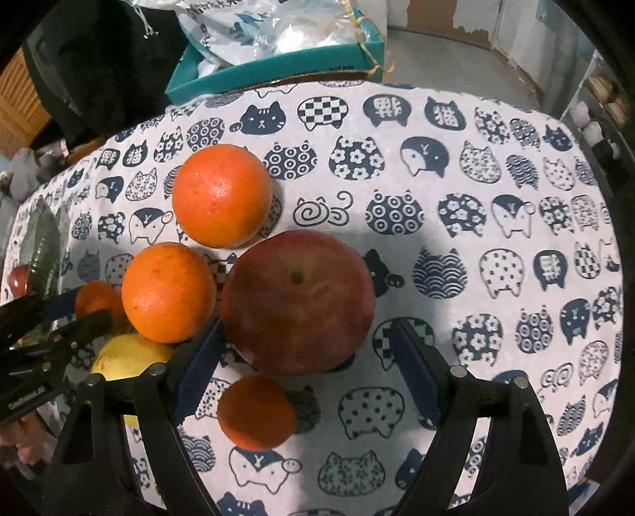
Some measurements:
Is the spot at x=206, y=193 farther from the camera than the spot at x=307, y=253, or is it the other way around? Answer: the spot at x=206, y=193
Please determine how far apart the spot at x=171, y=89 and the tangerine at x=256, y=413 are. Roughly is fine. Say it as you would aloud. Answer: forty-four centimetres
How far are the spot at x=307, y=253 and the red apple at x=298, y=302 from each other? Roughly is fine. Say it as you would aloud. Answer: two centimetres
